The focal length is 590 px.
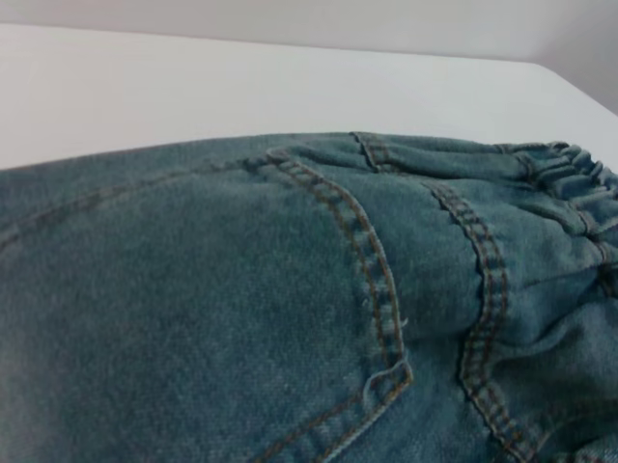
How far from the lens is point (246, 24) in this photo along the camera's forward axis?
0.427 metres

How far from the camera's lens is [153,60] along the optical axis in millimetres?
354

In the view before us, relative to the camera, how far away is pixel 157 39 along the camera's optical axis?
378 mm

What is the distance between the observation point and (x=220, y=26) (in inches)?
16.30

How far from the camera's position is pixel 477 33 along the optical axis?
0.571m

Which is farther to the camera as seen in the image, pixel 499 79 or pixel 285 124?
pixel 499 79

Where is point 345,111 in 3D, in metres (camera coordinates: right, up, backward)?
(0.028, 0.081, -0.387)

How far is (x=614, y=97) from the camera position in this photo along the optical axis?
0.777 m

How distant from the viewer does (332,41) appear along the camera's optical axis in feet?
1.573

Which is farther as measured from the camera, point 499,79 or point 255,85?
point 499,79

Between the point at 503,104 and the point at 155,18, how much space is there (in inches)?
11.49

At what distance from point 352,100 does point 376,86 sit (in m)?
0.042

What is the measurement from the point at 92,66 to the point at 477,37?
0.391 m

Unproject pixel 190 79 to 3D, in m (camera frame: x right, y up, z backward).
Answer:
(-0.066, 0.092, -0.351)

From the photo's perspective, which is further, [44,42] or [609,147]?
[609,147]

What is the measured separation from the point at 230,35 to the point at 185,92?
108mm

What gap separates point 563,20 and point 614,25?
0.106 meters

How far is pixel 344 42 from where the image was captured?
0.488m

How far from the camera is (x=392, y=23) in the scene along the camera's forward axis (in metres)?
0.504

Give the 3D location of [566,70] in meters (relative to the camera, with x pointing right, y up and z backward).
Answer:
(0.309, 0.192, -0.697)

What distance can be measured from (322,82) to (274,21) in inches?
2.69
